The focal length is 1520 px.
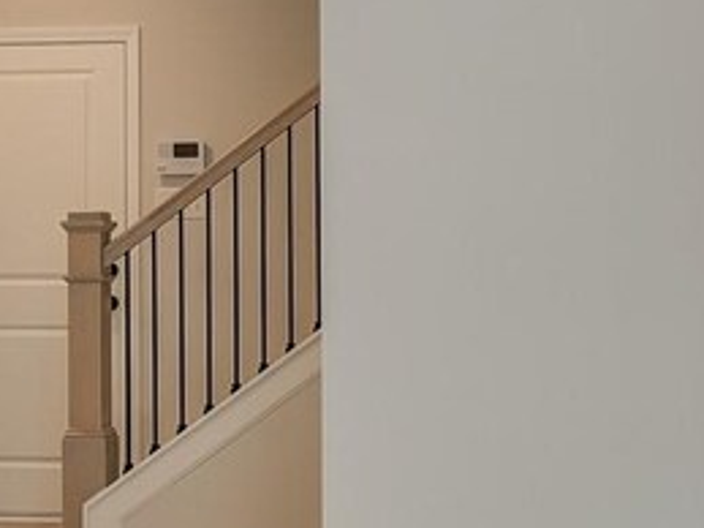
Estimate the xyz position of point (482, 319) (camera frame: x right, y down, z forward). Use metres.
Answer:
(0.26, 0.11, 2.97)

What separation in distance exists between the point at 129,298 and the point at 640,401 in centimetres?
362

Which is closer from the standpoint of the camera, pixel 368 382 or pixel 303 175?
pixel 368 382

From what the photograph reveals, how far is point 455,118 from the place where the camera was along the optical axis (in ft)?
9.78

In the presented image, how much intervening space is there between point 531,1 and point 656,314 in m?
0.65

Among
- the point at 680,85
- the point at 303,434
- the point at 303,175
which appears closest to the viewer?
the point at 680,85

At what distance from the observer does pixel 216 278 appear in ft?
21.0

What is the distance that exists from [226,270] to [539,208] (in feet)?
11.5

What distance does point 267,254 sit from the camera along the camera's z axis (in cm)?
631

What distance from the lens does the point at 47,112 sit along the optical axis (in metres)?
6.68

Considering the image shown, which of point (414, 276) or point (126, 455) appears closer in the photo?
point (414, 276)

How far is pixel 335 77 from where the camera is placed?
3.01 meters

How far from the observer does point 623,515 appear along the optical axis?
294 centimetres

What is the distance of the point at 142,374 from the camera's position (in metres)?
6.57

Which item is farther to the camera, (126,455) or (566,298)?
(126,455)

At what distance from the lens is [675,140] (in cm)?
292

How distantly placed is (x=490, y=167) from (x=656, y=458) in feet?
2.14

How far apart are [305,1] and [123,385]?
1771mm

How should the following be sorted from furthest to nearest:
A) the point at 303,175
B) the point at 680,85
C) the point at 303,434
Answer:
1. the point at 303,175
2. the point at 303,434
3. the point at 680,85

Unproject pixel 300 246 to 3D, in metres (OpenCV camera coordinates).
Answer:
(-0.21, -0.07, 6.29)

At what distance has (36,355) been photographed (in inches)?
263

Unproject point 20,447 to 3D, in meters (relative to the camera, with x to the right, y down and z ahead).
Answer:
(-1.44, 0.80, 6.69)

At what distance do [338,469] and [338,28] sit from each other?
2.85 ft
